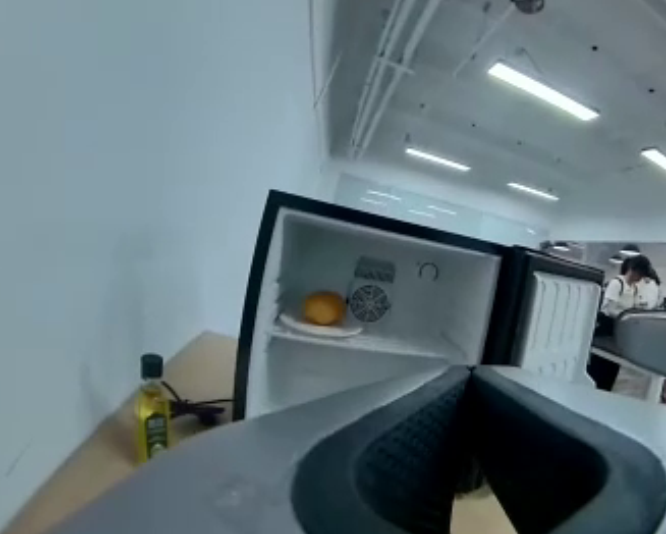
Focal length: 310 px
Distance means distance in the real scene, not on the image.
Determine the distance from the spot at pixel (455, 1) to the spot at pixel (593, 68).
1.51 m
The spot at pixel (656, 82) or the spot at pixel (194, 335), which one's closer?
the spot at pixel (194, 335)
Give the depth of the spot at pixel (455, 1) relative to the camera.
1.90 m
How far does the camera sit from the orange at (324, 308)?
0.58 m
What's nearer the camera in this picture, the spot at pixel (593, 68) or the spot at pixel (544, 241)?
the spot at pixel (593, 68)
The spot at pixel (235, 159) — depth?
1.02 m
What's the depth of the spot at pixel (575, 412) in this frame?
0.06 m
